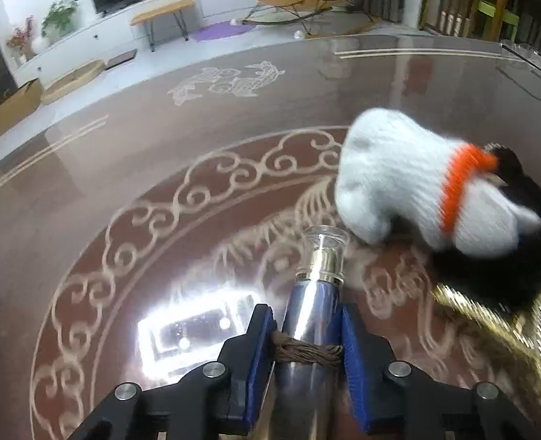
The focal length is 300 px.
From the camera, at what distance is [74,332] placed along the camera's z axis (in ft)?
0.454

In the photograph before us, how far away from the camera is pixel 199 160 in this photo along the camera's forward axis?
0.681 feet

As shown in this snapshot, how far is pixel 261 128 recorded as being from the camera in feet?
0.732

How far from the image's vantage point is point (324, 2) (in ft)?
4.117

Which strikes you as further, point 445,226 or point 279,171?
point 279,171

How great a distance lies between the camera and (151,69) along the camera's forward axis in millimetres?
1633

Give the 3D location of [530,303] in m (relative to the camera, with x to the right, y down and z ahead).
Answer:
(0.113, 0.035, 0.089)

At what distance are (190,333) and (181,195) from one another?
9.2 centimetres

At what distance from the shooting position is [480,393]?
5.3cm

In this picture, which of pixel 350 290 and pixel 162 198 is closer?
pixel 350 290

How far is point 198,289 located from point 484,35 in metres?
2.374

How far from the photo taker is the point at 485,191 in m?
0.091

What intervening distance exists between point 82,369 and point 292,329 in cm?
12.1

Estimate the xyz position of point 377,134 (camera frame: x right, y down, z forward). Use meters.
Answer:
(0.050, -0.042, 0.131)

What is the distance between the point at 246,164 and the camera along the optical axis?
0.199 metres

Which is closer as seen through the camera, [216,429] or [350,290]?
[216,429]

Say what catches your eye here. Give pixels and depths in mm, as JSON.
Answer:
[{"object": "shiny cosmetic tube", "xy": [310, 319], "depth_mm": 108}]

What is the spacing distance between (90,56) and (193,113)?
7.827ft
